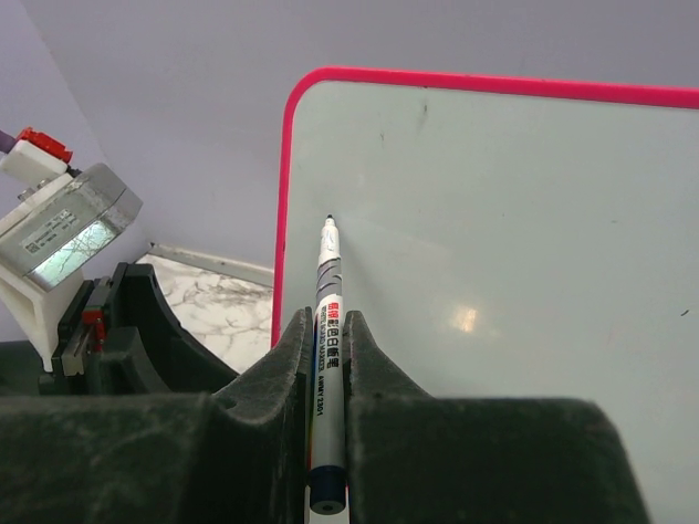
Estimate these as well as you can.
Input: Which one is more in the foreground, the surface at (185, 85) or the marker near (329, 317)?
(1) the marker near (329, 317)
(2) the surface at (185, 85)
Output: 1
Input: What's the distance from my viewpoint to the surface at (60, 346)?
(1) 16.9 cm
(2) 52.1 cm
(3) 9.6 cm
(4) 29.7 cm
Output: 1
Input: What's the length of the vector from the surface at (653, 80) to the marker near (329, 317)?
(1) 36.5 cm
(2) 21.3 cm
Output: 1
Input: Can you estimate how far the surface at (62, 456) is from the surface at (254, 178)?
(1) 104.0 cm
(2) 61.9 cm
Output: 2
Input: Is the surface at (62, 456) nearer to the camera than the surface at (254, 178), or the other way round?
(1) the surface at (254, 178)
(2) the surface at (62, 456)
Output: 2
